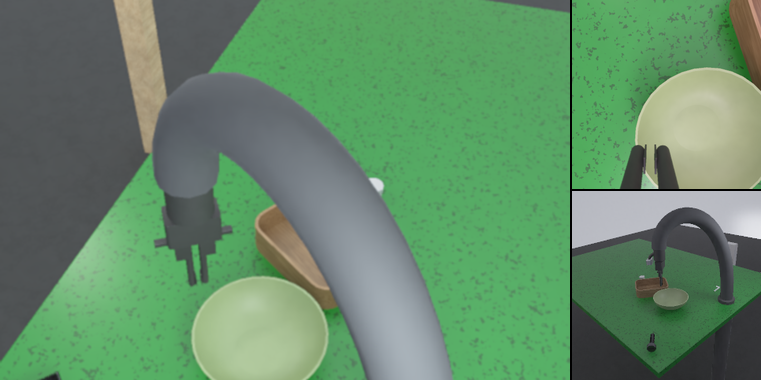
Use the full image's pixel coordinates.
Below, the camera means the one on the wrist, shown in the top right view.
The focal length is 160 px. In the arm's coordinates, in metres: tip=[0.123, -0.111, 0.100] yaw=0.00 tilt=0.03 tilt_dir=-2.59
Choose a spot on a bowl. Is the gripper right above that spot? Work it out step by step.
Bowl: at (709, 130)
Spot straight below the gripper: (653, 112)
Gap right in the picture ≈ 0.091 m
Gap up in the picture ≈ -0.032 m
Picture right, in the arm's axes = (cos(yaw), sin(yaw)) = (cos(0.00), sin(0.00)) = (1.000, 0.000)
Picture up, in the arm's axes = (-sin(yaw), cos(yaw)) = (0.000, 1.000)
Move = gap right · picture right + gap up · picture up = 0.091 · (1.000, 0.000) + (-0.032) · (0.000, 1.000) = (0.091, -0.032) m
Goal = tip + move = (0.123, -0.111) + (0.091, -0.032) = (0.214, -0.143) m
Distance to move = √(0.091² + (-0.032)²) = 0.096 m
Lined up (within 0.02 m)? 0.096 ≥ 0.02, so no
